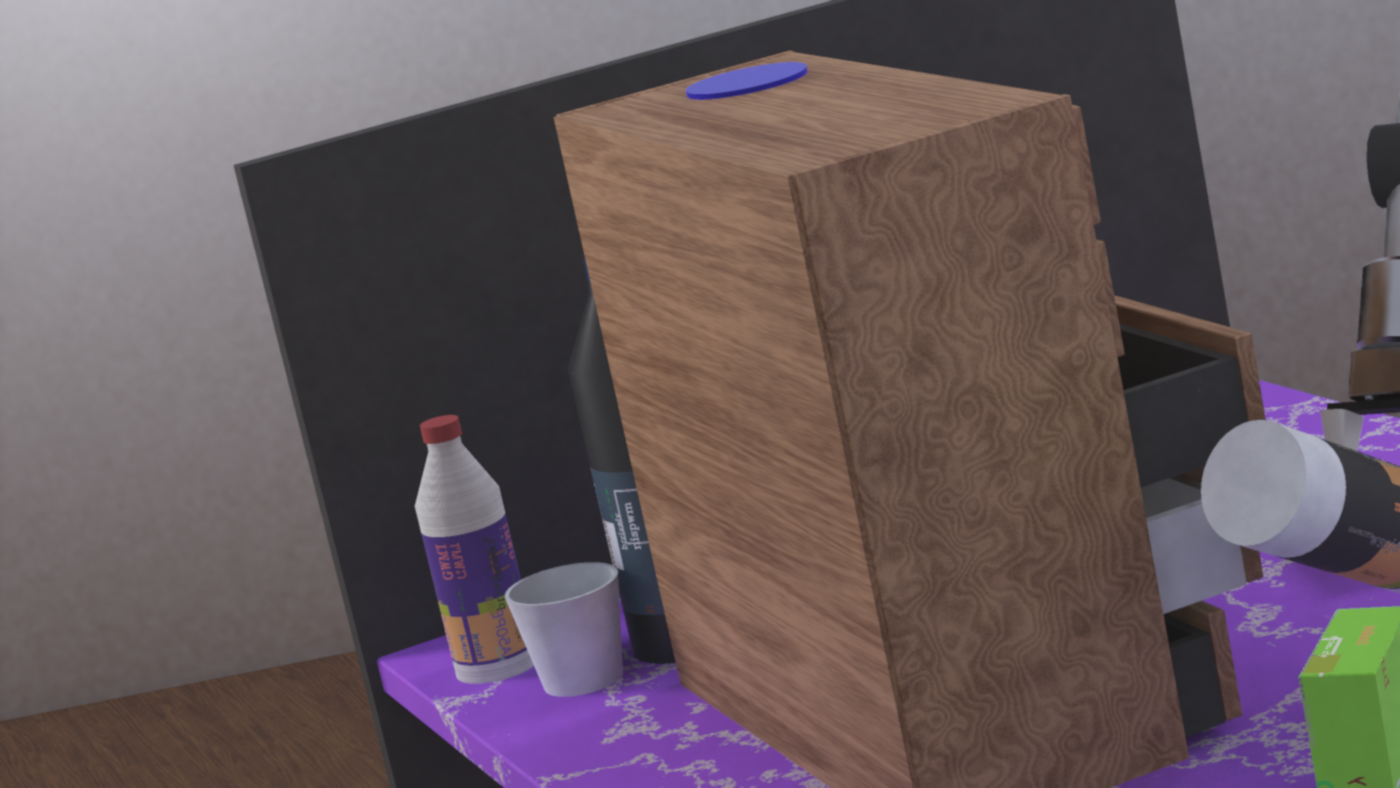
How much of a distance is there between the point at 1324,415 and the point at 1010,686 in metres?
0.274

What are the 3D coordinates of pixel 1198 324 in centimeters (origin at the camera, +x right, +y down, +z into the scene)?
(32.2, -4.5, 198.1)

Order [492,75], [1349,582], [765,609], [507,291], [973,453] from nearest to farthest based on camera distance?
1. [973,453]
2. [765,609]
3. [1349,582]
4. [507,291]
5. [492,75]

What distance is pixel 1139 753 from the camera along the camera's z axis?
6.379 feet

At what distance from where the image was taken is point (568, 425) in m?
2.522

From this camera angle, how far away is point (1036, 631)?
190.1cm

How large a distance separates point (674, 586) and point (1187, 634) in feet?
1.364

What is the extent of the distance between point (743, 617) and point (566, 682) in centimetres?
24.8

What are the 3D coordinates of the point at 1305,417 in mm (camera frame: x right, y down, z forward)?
(511, 20, 2589)

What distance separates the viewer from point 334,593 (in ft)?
17.396

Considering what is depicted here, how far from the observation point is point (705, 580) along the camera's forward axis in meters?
2.155

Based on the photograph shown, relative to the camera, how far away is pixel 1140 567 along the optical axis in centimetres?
192.2

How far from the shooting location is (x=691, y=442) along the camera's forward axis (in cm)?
209.6

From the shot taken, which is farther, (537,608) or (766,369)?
(537,608)

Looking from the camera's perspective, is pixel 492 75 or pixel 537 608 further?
pixel 492 75

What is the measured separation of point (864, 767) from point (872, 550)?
0.601 ft

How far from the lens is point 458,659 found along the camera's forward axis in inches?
93.80
